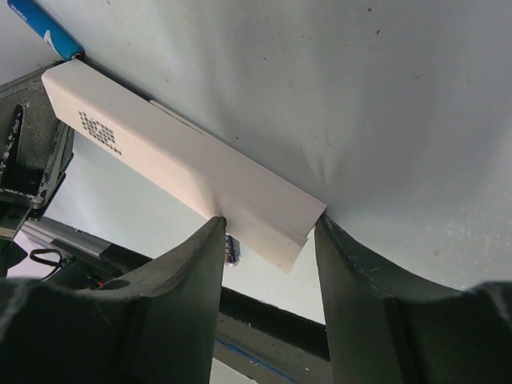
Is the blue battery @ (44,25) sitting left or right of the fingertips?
left
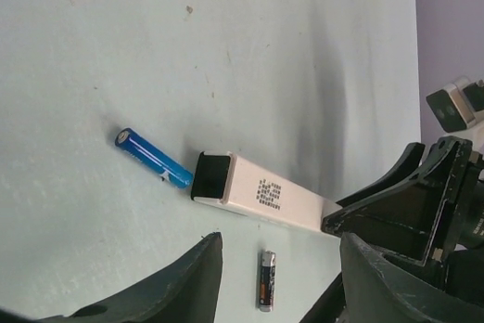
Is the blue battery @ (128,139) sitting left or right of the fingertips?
left
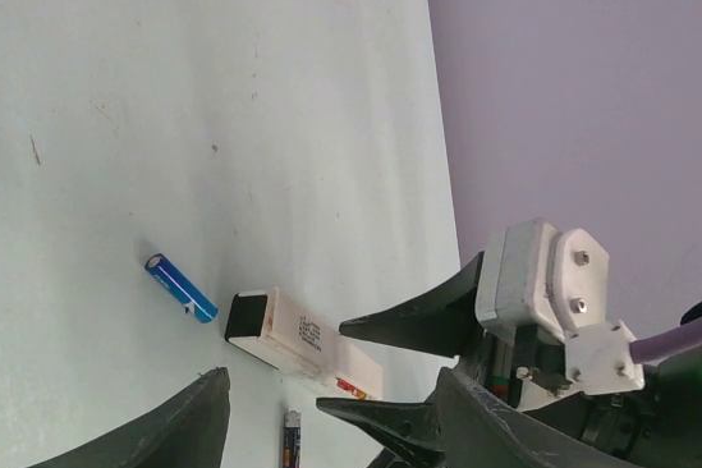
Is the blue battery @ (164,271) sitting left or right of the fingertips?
left
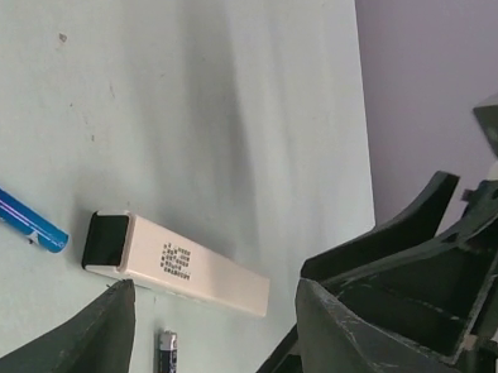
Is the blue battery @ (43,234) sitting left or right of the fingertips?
left
